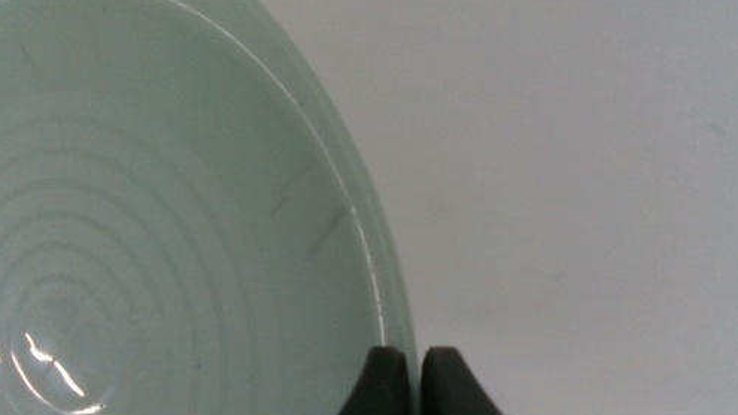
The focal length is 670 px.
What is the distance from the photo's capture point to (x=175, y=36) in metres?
0.14

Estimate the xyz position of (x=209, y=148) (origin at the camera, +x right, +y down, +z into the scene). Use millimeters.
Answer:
(-33, -12, 142)

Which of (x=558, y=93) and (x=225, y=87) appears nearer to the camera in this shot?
(x=225, y=87)

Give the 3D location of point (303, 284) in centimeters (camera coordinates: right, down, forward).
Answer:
(-1.3, 1.6, 13.9)

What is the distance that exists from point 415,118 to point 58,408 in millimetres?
163

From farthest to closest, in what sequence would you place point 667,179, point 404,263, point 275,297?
point 404,263 → point 667,179 → point 275,297

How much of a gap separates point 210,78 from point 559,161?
146mm

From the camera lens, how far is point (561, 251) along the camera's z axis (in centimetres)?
24.4

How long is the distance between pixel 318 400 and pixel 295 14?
0.19 meters

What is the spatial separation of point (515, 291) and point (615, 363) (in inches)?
1.65

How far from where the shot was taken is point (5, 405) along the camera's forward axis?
155 millimetres

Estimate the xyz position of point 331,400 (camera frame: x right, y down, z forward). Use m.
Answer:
(-0.008, 0.040, 0.138)

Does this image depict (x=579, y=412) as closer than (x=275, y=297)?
No

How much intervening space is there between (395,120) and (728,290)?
0.437ft

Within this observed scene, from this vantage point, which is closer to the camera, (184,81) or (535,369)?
(184,81)

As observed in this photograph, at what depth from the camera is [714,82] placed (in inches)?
9.26

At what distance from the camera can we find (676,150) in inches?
9.32

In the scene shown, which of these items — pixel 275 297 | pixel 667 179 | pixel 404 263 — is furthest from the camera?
pixel 404 263

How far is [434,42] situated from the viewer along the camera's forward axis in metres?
0.26

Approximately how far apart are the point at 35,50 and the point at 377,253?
14.9 centimetres

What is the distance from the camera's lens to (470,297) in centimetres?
25.3

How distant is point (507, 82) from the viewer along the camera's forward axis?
9.95 inches

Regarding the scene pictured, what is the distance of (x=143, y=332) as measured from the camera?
0.15 m
